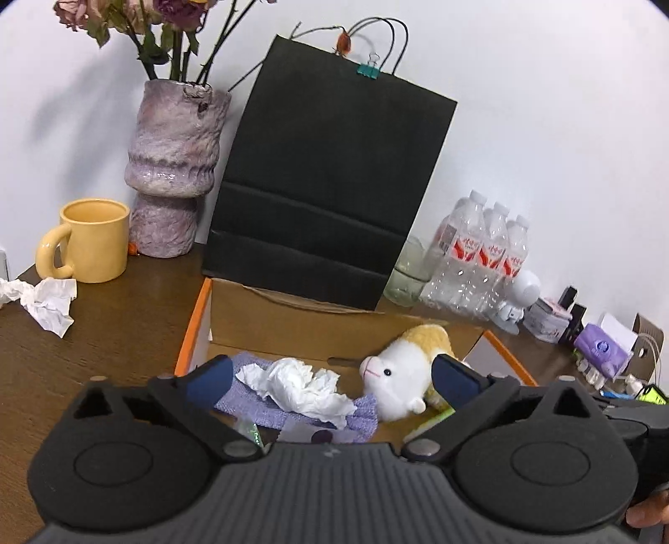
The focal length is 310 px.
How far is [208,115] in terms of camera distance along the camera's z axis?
1.080 ft

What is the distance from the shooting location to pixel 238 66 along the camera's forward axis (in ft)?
1.25

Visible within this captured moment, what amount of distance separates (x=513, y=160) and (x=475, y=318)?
1.075ft

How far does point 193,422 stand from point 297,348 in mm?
248

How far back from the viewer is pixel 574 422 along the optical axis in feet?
0.18

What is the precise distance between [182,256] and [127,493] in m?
0.44

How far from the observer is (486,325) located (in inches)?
22.76

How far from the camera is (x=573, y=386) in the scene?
0.238 ft

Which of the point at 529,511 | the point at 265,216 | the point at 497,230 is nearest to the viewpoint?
the point at 529,511

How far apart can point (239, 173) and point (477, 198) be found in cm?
39.1

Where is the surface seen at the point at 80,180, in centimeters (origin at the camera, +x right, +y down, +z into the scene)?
(-46.5, -18.3, 41.4)

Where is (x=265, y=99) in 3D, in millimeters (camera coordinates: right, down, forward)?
(-81, -217, 325)

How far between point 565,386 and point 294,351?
26.8 centimetres

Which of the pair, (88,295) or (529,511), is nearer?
(529,511)

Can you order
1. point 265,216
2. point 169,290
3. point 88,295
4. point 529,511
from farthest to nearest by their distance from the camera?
1. point 265,216
2. point 169,290
3. point 88,295
4. point 529,511

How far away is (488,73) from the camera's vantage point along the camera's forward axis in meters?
0.42

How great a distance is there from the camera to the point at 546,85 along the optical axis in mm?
428

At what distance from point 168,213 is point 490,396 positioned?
1.372 ft

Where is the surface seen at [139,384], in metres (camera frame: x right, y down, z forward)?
(-0.161, 0.086, 0.214)

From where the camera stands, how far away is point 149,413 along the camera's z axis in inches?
3.05

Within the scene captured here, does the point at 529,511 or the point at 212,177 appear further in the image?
the point at 212,177

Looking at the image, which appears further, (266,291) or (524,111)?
(524,111)

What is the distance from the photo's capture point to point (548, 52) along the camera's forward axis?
15.44 inches
